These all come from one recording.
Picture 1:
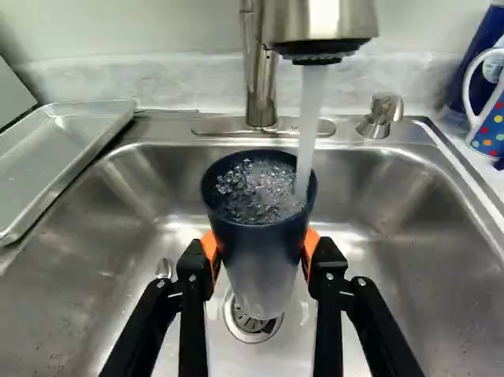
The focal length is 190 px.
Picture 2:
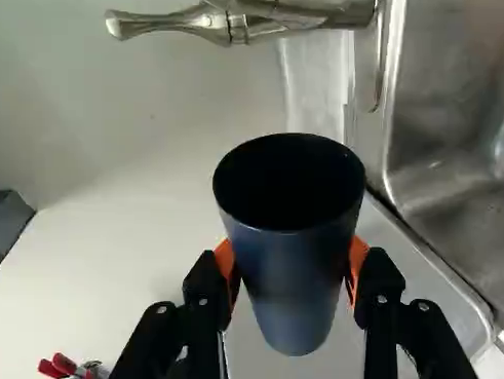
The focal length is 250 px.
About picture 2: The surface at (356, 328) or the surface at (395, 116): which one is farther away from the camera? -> surface at (356, 328)
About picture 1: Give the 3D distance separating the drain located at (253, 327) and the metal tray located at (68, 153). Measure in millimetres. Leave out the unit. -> 444
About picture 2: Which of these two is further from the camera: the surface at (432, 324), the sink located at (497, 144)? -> sink located at (497, 144)
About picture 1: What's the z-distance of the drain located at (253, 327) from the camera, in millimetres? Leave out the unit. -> 333
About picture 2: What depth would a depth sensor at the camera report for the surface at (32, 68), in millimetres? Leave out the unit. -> 340
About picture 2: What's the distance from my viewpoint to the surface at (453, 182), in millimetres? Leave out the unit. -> 331
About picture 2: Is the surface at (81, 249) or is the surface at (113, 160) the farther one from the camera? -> surface at (81, 249)
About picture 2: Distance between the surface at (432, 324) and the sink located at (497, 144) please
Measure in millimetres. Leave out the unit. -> 382
